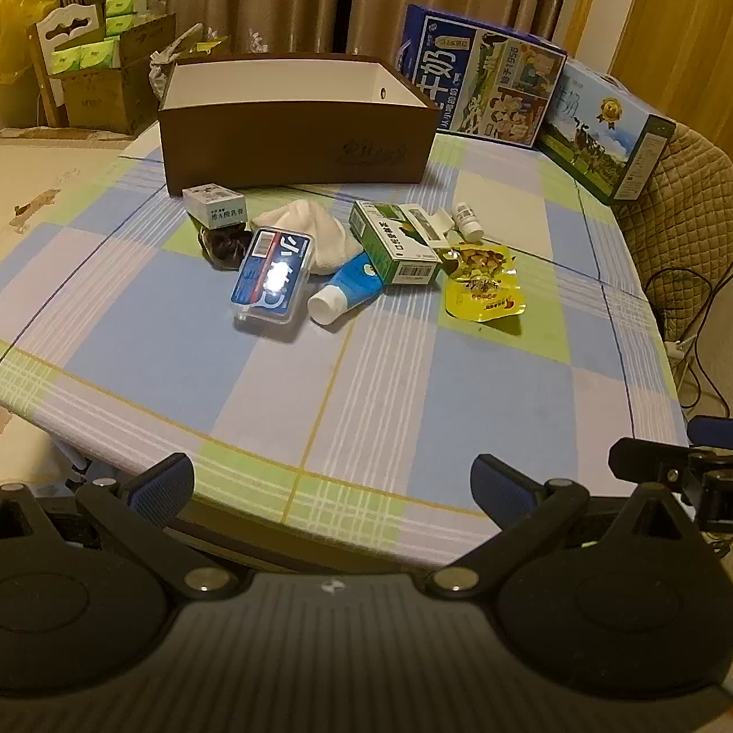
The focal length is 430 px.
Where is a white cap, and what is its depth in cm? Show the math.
Location: (325, 306)
Opposite edges: (311, 317), (343, 293)
Size in the image = sqrt((343 - 311)**2 + (317 - 293)**2) = 40 px
Actual size ~ 3.5 cm
Distance from the camera = focal length * actual size / size in the image = 430 * 3.5 / 40 = 37.6 cm
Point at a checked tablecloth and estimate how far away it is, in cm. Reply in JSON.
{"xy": [343, 392], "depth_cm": 33.8}
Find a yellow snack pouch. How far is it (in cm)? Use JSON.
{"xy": [483, 283], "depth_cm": 41.0}
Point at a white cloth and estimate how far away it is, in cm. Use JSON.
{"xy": [309, 224], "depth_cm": 39.7}
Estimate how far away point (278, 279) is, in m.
0.348
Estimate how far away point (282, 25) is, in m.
1.302
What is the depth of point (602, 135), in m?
0.568
